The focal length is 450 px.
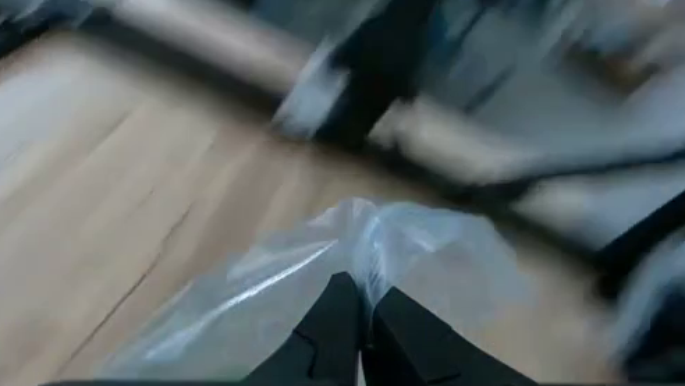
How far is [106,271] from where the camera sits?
0.34m

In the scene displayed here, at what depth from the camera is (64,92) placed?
438 mm

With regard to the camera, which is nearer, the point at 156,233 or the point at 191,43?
the point at 156,233

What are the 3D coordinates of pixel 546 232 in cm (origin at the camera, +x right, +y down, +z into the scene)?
(23.6, 4.6, 53.2)

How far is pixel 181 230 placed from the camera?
38.5 cm

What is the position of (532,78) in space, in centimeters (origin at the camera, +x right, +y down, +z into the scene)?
(99.8, -59.9, 245.9)

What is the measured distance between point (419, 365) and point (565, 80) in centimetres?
286.3

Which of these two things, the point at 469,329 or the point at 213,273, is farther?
the point at 469,329

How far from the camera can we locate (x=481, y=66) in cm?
233.2

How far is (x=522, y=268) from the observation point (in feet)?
1.63

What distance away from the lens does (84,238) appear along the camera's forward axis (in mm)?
350

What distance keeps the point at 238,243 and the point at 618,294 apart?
42.6cm

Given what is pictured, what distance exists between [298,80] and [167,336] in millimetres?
347

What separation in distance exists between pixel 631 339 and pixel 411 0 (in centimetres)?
41.1

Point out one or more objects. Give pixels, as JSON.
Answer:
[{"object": "thin clear bag", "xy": [288, 290]}]

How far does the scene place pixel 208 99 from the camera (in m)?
0.50

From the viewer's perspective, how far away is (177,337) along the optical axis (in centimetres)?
32.5

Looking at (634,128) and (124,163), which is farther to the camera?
(634,128)
